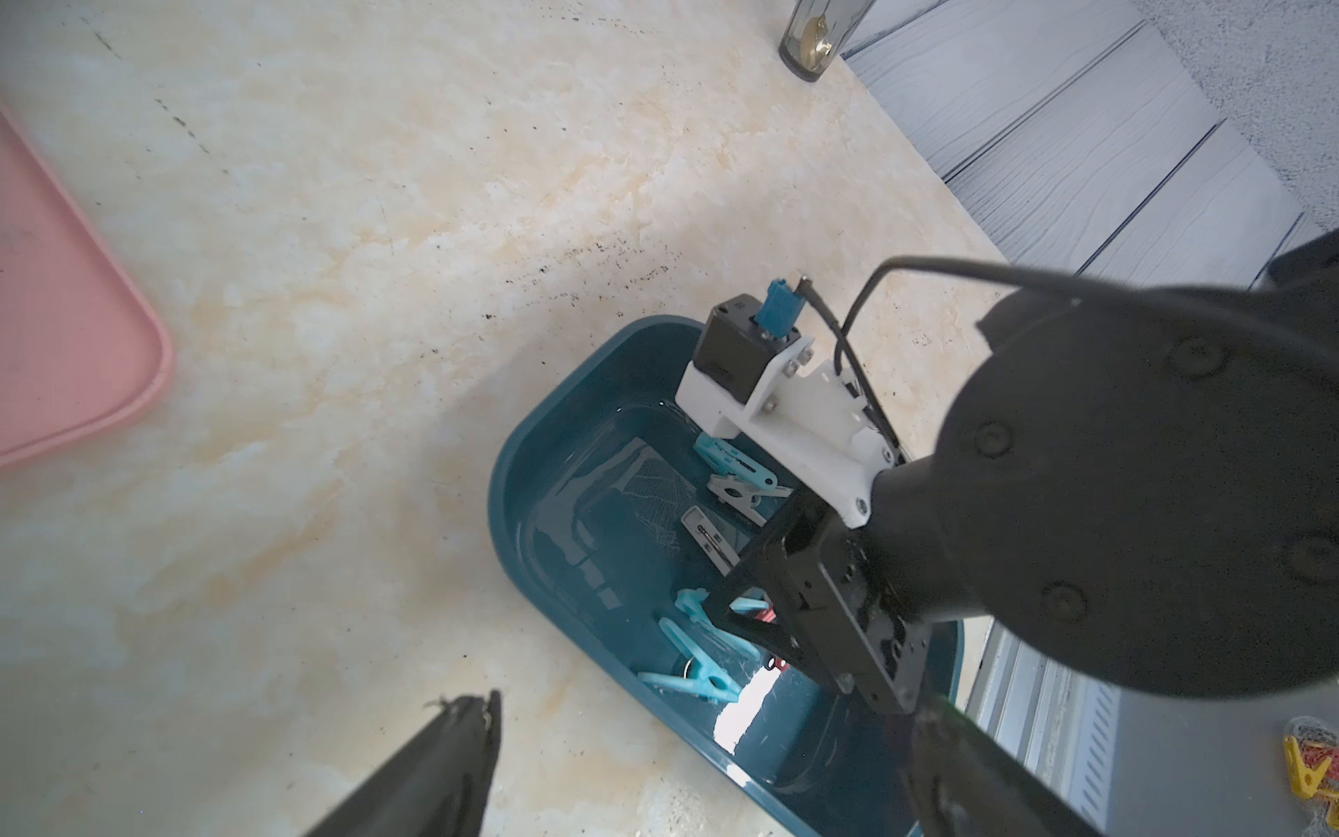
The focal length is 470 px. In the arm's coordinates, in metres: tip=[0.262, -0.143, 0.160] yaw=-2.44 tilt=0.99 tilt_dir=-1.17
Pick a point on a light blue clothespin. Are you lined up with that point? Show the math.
Light blue clothespin: at (727, 469)
Going straight down, the gripper lands at: (550, 694)
Offset right in the image ≈ 0.090 m
Offset up in the image ≈ 0.115 m
Image right, in the arm's axes = (cos(yaw), sin(yaw)) = (cos(-2.44), sin(-2.44)) = (-0.764, -0.645)
Image up, in the arm's axes = (-sin(yaw), cos(yaw)) = (0.645, -0.764)
Move = offset right × image right + offset up × image up = 0.090 × (-0.764, -0.645) + 0.115 × (0.645, -0.764) = (0.005, -0.146) m
Target = tip + move = (0.262, -0.143) + (0.005, -0.146) = (0.267, -0.289) m
Length of the move = √(0.005² + (-0.146)²) = 0.146 m
Lined up (within 0.02 m)? 0.146 ≥ 0.02, so no
